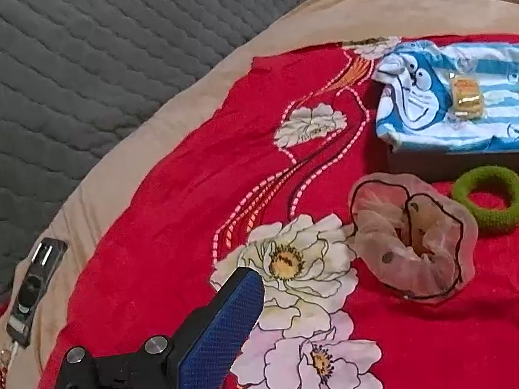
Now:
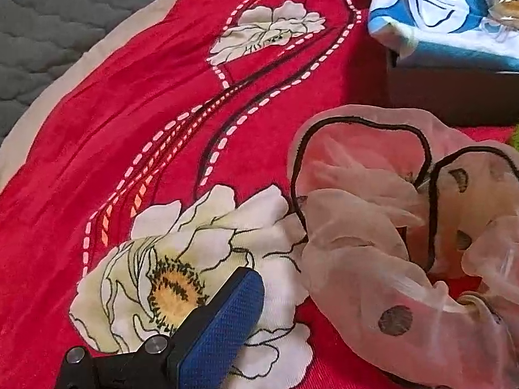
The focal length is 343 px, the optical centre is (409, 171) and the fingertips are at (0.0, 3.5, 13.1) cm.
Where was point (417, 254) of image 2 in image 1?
[403, 235]
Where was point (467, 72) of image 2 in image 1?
[429, 154]
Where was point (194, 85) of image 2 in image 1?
[271, 159]
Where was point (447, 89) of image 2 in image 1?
[421, 163]
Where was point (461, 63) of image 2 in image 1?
[425, 150]
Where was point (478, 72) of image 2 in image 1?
[435, 154]
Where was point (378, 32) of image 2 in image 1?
[381, 136]
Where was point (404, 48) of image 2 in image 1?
[395, 145]
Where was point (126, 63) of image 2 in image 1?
[213, 141]
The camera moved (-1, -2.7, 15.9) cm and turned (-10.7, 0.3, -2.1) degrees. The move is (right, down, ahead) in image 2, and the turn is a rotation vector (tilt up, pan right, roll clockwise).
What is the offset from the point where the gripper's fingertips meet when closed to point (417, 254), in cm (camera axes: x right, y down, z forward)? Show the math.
Same point in image 1: (403, 235)
Lens distortion: small
Corrected for the turn = (403, 235) rotated by (10.7, -0.3, 2.1) degrees = (400, 170)
Shift in y = 170 - 254 = -84 px
Pixels from centre = 170 - 171 = -1 px
Depth = (focal length * move down - pixels from centre * move ahead) / shift = (343 * (-2.7) - (-1) * 15.9) / (-84) = (-926.1 - (-15.9)) / (-84) = -910.2 / (-84) = 10.8 cm
Right of the camera = (x - centre x) * depth / focal length = (417 - 409) * 10.8 / 343 = 0.3 cm
Down from the camera = (y - centre y) * depth / focal length = (254 - 171) * 10.8 / 343 = 2.6 cm
From the fingertips = (right, down, depth) - fingertips = (0.3, 2.6, 10.8) - (0.0, 3.5, 13.1) = (0.3, -0.9, -2.3) cm
Between the fingers? maybe
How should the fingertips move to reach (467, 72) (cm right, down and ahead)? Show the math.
Same point in image 1: (429, 154)
Lens distortion: too large to triangulate
Depth: about 16.0 cm
Right of the camera: about 2.8 cm
Down from the camera: about -4.8 cm
From the fingertips = (right, down, depth) - fingertips = (2.8, -4.8, 16.0) - (0.0, 3.5, 13.1) = (2.8, -8.3, 2.9) cm
Between the fingers? no
